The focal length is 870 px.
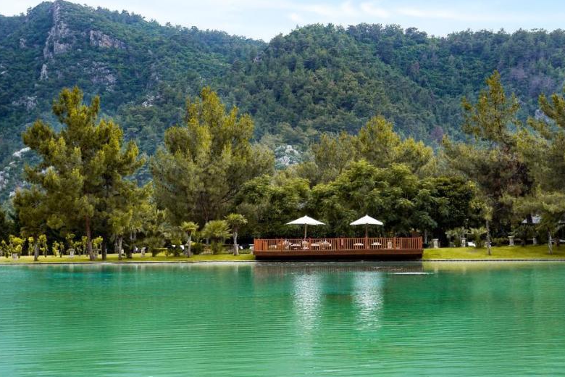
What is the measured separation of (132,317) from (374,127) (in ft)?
173

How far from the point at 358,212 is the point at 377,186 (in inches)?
84.8

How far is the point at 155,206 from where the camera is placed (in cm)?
6342

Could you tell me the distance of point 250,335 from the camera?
627 inches

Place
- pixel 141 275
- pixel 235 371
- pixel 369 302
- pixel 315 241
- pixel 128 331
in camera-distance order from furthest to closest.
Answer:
pixel 315 241
pixel 141 275
pixel 369 302
pixel 128 331
pixel 235 371

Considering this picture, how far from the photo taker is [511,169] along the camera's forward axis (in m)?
60.1

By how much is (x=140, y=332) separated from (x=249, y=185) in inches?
1756

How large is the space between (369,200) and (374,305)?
35.5 meters

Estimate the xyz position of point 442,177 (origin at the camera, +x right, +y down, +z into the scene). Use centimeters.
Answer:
(1096, -77, 5915)

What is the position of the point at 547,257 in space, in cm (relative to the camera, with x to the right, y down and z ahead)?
(1554, 407, 5029)

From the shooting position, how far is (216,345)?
580 inches

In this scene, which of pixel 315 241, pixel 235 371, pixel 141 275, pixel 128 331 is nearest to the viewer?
pixel 235 371

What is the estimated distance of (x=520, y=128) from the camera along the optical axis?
205ft

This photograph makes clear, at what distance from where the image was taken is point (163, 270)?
44.9m

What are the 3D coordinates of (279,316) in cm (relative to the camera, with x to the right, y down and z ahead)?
(-5, 283, 1925)

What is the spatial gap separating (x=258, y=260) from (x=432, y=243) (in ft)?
43.9

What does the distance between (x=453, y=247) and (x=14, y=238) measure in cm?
3103

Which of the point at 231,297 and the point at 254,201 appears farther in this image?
the point at 254,201

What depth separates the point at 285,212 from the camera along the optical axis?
59.5 meters

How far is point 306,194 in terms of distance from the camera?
6018cm

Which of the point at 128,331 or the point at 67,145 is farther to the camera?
the point at 67,145

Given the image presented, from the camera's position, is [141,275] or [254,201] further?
[254,201]

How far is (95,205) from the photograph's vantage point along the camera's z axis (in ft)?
189
